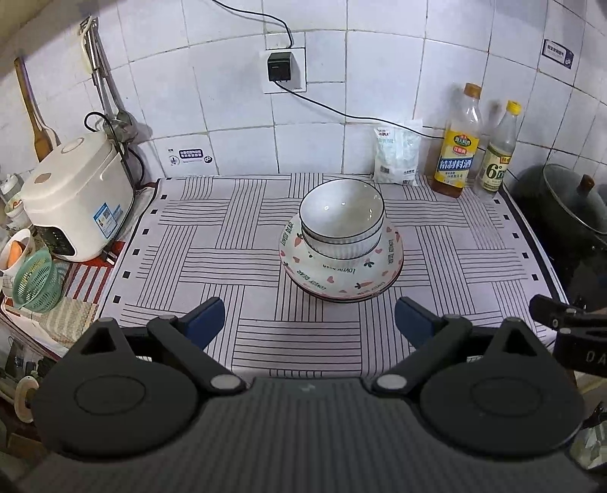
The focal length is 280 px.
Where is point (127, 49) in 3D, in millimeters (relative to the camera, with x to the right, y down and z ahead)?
(-386, -400, 413)

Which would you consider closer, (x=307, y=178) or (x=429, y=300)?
(x=429, y=300)

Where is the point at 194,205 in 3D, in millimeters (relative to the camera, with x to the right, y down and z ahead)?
(-252, -66, 601)

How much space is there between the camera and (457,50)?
41.8 cm

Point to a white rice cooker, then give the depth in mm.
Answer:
(74, 197), 389 mm

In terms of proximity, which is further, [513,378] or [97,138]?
[97,138]

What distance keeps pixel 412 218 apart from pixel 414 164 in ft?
0.419

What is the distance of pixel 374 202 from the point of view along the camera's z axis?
39.9cm

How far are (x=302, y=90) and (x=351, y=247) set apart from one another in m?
0.348

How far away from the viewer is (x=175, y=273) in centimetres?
48.3

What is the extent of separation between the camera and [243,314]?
1.424 feet

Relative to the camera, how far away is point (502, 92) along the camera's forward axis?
46.9cm

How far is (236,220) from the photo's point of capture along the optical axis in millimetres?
567

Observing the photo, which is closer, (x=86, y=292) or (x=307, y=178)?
(x=86, y=292)

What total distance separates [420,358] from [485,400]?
0.081 feet

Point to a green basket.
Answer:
(36,281)

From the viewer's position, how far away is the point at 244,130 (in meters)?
0.593

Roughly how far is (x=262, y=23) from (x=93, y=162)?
0.420 meters

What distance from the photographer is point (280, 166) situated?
66.8cm
